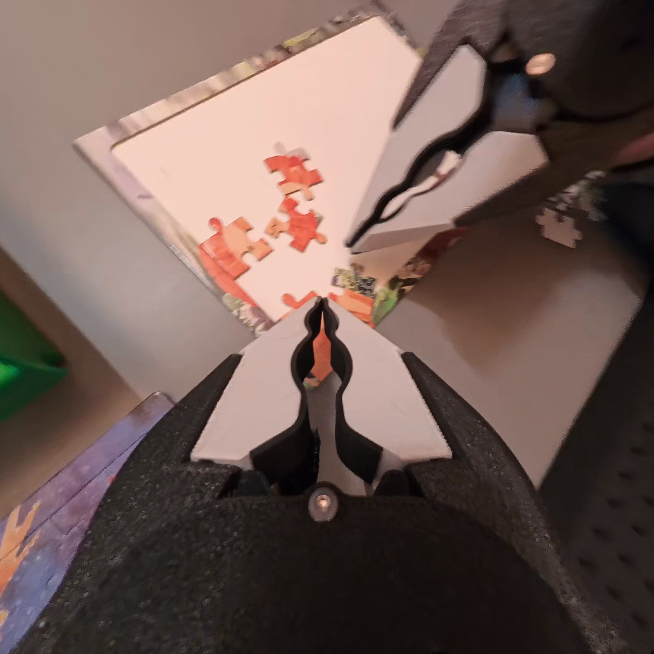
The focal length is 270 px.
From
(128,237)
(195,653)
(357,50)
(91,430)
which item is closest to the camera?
(195,653)

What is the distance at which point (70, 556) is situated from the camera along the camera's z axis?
128 mm

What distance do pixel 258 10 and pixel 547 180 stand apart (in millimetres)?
275

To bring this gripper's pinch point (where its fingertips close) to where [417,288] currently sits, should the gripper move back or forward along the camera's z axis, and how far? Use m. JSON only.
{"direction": "forward", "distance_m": 0.053}

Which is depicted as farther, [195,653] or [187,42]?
[187,42]

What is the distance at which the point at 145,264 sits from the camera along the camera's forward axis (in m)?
0.17

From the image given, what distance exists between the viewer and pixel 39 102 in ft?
0.57

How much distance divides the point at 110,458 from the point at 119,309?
0.08 metres

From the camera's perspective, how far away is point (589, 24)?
0.10 meters

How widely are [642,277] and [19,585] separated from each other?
1.605 ft

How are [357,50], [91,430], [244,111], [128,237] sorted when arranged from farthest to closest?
[357,50], [244,111], [128,237], [91,430]

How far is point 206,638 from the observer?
0.04 m

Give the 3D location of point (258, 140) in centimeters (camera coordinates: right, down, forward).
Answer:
(-5.1, -13.8, 20.2)

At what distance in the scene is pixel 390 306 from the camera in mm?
198

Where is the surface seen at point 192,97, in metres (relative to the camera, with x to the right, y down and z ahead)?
(-0.097, -0.165, 0.197)

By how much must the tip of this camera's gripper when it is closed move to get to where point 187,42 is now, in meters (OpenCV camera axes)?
(-0.105, -0.199, 0.053)

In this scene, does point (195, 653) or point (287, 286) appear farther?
point (287, 286)

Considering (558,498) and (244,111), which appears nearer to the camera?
(558,498)

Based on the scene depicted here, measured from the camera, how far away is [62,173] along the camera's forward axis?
16.7 centimetres

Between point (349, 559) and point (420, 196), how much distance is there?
5.90 inches

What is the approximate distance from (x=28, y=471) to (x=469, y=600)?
194mm

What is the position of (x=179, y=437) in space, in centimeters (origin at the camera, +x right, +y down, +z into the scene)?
(-3.6, 2.7, 6.7)

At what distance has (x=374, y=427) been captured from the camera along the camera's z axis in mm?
70

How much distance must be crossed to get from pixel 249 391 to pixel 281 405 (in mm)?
11

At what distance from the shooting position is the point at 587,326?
235mm

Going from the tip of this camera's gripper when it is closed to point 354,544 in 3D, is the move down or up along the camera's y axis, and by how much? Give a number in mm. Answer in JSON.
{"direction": "down", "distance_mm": 51}

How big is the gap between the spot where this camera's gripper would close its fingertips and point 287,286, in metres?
0.04
